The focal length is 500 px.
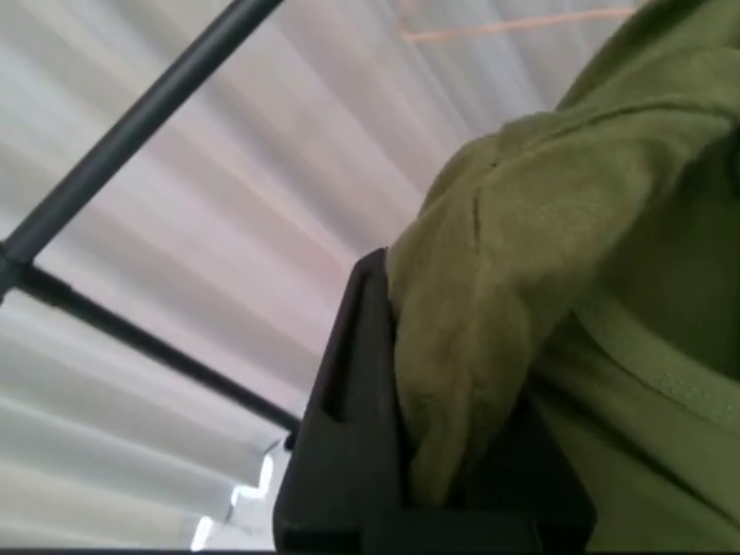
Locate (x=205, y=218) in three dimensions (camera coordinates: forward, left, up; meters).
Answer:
(1.131, 0.375, 0.136)

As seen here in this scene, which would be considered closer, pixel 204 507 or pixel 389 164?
pixel 389 164

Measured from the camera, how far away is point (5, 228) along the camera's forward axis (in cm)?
93.6

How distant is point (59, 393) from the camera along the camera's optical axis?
1207mm

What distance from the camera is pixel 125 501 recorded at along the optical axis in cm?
142.1

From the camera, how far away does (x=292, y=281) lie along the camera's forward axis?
4.354ft

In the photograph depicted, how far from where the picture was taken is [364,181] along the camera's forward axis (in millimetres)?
1257

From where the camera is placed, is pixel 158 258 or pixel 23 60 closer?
pixel 23 60

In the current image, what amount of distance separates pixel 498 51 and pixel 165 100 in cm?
100.4

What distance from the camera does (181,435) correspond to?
144.9 centimetres

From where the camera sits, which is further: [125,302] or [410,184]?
[410,184]

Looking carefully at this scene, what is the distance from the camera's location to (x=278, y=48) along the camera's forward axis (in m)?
0.998

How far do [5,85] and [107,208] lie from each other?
28.3 centimetres

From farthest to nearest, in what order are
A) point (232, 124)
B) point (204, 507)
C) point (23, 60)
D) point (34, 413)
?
point (204, 507) > point (34, 413) > point (232, 124) > point (23, 60)

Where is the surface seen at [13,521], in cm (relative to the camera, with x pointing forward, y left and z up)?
(129.1, 95.3, -65.5)

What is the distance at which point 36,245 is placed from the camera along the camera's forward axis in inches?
15.16

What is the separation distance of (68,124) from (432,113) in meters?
0.778

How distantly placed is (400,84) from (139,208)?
0.646 metres

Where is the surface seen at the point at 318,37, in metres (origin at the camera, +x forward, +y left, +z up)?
(1.019, 0.105, 0.495)

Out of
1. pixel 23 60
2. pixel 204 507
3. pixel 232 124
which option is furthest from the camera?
pixel 204 507

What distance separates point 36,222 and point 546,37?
1.221 m

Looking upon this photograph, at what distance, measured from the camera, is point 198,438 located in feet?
4.885

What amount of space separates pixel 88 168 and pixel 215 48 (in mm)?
134
